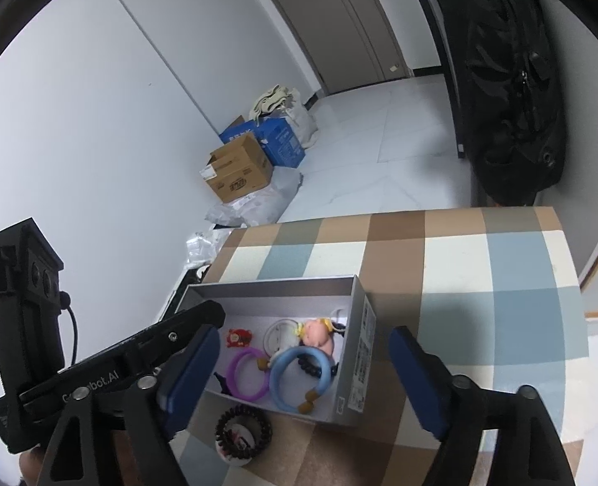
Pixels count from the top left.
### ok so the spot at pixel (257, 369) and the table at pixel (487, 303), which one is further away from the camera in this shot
the spot at pixel (257, 369)

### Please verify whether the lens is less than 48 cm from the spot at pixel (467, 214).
yep

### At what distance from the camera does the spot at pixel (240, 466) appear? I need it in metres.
0.154 m

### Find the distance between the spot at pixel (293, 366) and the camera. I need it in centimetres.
20.4 cm

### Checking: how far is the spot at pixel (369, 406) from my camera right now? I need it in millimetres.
156 mm

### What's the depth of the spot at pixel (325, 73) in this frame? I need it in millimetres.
2054 mm

